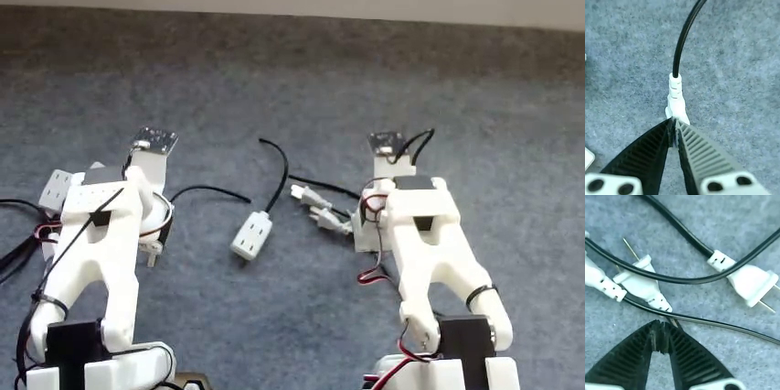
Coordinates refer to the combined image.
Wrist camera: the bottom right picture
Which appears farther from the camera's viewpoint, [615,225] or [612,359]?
[615,225]

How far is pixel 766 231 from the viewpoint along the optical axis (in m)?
0.12

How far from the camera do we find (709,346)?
5.70 inches

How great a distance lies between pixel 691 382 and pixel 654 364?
2.94 inches

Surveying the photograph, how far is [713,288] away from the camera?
12.8cm

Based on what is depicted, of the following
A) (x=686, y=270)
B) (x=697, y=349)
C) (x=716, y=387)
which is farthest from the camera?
(x=686, y=270)

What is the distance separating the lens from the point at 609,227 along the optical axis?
0.11 m

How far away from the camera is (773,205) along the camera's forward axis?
0.361ft

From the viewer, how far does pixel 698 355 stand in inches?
3.77

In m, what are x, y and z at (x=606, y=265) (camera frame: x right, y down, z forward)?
(-0.048, -0.017, 0.119)

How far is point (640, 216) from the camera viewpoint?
110mm

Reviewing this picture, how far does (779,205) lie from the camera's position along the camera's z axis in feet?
0.36

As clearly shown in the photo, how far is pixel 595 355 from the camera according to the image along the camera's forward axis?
0.476ft

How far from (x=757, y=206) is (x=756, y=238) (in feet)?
0.06

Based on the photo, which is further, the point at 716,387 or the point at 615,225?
the point at 615,225

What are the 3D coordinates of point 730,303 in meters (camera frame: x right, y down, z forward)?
(0.033, 0.008, 0.132)

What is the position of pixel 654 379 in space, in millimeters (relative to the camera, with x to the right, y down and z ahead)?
(-23, 70, 155)

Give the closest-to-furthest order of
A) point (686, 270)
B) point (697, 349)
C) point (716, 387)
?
point (716, 387) → point (697, 349) → point (686, 270)

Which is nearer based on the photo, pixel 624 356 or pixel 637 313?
pixel 624 356

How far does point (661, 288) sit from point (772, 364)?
105 mm

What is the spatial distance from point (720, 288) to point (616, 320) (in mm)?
75

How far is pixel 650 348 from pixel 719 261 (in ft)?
0.21

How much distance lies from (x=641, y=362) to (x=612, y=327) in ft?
0.18
